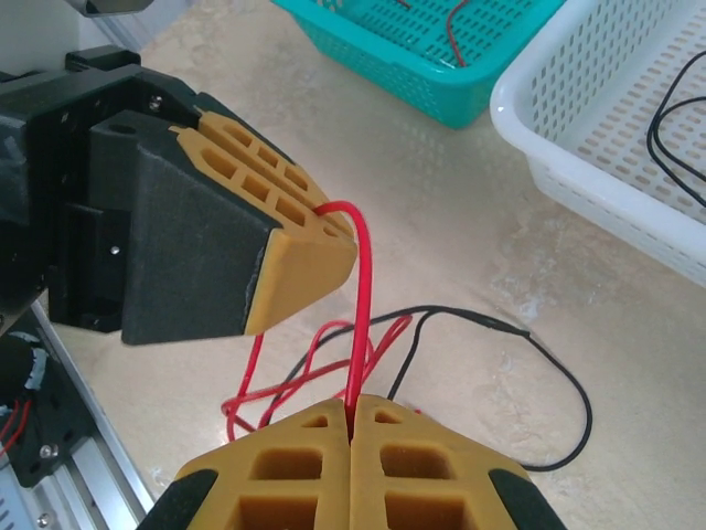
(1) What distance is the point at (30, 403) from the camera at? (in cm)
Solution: 37.6 centimetres
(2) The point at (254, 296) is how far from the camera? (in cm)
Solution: 11.7 centimetres
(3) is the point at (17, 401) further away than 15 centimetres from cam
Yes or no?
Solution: yes
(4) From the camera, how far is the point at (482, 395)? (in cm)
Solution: 30.7 centimetres
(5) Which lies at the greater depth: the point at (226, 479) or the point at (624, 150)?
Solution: the point at (624, 150)
